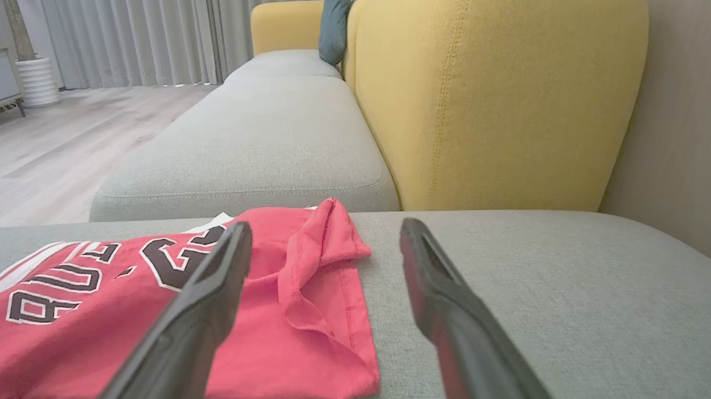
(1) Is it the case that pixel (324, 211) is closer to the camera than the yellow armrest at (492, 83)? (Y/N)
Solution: Y
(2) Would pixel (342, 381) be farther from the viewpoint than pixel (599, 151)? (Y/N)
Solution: N
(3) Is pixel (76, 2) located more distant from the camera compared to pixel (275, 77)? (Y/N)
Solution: Y
